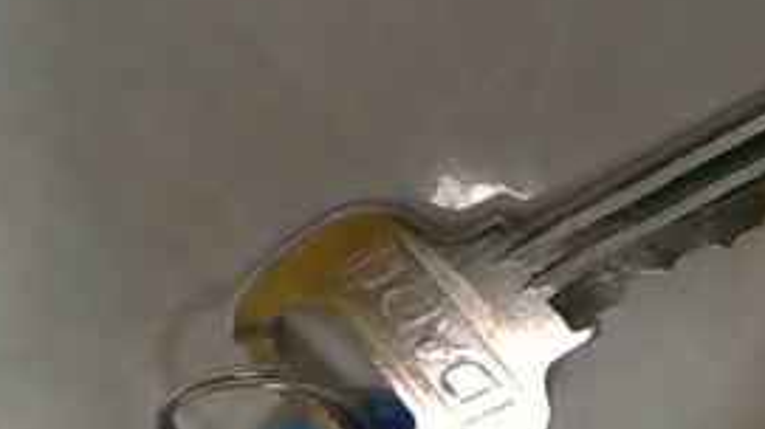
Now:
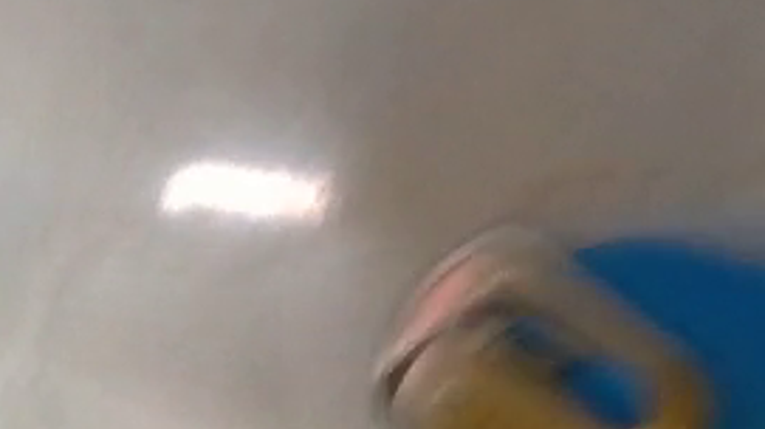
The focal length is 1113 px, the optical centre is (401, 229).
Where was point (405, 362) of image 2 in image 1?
moved
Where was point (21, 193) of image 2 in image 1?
out of view
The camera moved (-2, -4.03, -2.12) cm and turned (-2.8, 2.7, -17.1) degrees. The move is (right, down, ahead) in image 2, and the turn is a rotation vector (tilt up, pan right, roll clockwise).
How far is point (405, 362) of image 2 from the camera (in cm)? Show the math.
In image 1: it moved, so can't triangulate
Depth ~ 9.2 cm
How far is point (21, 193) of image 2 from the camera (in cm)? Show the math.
In image 1: out of view, so can't triangulate
Depth ~ 9.6 cm
